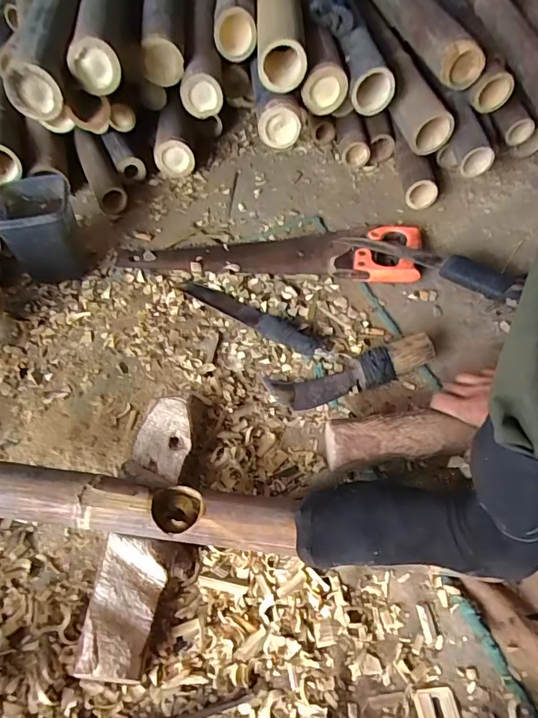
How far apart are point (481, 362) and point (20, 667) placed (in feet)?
2.317

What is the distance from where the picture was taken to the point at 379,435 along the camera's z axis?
1.822 feet

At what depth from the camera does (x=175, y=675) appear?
1.487 ft

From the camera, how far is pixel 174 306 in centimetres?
74.0

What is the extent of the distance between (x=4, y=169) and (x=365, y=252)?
0.634 meters

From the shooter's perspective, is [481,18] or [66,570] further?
[481,18]

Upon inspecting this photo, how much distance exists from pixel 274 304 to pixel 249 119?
50.3 centimetres

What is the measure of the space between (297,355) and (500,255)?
1.315ft

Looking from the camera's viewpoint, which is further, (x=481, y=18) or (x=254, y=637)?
(x=481, y=18)

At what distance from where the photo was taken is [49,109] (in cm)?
71.6

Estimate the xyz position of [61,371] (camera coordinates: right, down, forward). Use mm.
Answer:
(-304, 22, 673)

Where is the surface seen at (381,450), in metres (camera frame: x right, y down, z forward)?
(0.135, 0.113, 0.553)

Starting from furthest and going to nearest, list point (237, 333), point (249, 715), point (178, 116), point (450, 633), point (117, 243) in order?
point (178, 116)
point (117, 243)
point (237, 333)
point (450, 633)
point (249, 715)

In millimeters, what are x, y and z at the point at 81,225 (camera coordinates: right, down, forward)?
(-343, -236, 872)

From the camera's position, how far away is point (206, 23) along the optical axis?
38.32 inches

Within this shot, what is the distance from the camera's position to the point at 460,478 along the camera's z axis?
1.897 feet

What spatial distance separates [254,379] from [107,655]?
38.7 centimetres

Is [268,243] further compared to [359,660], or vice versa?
[268,243]

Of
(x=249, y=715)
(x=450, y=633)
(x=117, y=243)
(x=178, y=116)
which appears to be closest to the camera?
(x=249, y=715)

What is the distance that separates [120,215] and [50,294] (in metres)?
0.208

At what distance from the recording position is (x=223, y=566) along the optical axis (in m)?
0.515

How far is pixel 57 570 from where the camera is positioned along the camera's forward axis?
0.514m

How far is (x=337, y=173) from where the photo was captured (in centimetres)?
93.9
